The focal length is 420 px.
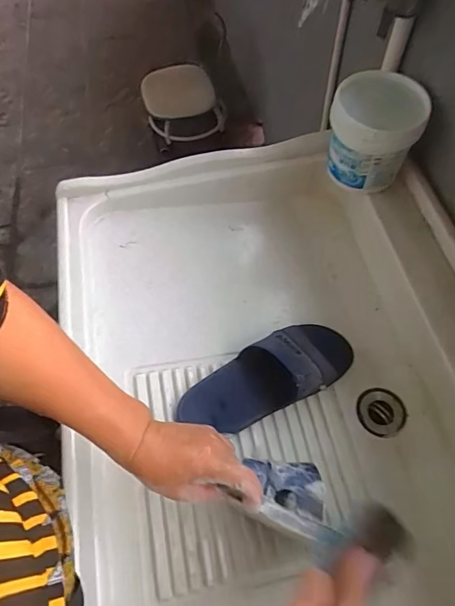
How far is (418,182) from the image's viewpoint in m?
0.621

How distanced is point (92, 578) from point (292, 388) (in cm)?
29.2

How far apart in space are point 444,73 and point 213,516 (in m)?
0.616

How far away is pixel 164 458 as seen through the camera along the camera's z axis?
1.280ft

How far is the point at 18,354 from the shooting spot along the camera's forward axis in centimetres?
32.4

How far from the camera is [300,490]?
0.418 metres

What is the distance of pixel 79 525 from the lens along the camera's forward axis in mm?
443

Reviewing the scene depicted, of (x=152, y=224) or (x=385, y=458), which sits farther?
(x=152, y=224)

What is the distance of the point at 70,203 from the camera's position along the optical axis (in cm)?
67.6

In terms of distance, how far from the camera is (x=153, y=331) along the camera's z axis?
608 mm

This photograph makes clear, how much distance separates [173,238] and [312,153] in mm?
266

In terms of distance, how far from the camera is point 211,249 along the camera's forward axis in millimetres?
687

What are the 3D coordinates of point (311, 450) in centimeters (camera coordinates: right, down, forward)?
(10.7, 18.9, 53.8)

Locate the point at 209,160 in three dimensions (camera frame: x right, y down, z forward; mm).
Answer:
(-29, -227, 668)

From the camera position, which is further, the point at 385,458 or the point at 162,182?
the point at 162,182

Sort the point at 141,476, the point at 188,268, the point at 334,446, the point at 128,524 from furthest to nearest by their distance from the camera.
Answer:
the point at 188,268, the point at 334,446, the point at 128,524, the point at 141,476

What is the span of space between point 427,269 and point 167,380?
1.310 feet

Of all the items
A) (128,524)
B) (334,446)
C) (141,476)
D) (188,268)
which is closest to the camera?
(141,476)

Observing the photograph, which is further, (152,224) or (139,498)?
(152,224)

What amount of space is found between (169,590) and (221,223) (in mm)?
520

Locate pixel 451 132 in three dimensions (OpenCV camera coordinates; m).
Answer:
(0.307, -0.234, 0.576)

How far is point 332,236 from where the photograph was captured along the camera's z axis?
69.1cm

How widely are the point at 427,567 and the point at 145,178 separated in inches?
25.30
